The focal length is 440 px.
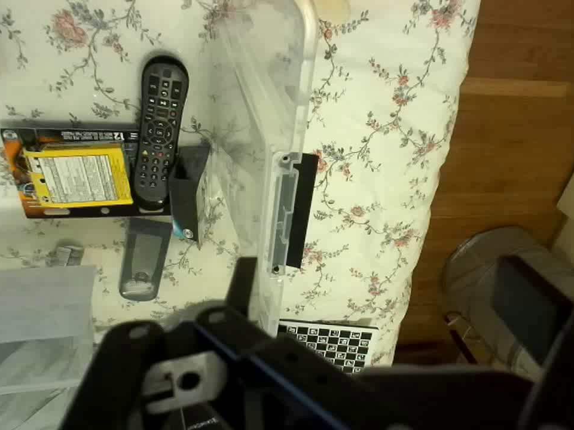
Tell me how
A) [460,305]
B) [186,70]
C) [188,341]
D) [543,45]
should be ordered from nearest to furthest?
[188,341] → [186,70] → [543,45] → [460,305]

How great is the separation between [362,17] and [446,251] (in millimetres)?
1709

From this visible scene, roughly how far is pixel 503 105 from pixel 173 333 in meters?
1.82

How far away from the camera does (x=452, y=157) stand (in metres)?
1.75

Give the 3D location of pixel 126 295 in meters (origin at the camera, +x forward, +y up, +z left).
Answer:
(0.706, -0.130, 0.256)

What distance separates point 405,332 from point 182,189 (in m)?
2.06

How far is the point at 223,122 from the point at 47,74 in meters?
0.21

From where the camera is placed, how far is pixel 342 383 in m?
0.08

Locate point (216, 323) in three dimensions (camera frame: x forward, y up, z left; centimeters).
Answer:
(11.2, -2.8, 1.8)

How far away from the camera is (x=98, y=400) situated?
8.6 centimetres

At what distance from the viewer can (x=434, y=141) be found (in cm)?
65.2

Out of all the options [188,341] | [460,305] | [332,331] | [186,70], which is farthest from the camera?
[460,305]

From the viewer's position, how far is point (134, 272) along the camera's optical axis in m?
0.68

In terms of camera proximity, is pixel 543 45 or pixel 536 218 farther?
pixel 536 218

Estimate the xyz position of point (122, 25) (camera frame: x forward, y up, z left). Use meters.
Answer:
(0.497, 0.212, 0.184)

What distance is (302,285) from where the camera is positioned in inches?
30.35

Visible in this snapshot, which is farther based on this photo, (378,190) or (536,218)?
(536,218)

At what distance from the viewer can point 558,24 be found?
151.3 cm

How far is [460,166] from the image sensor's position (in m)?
1.78

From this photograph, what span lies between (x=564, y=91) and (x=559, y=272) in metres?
0.72

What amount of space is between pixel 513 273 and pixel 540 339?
0.02 m

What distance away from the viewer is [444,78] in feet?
1.97

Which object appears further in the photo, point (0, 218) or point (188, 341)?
point (0, 218)
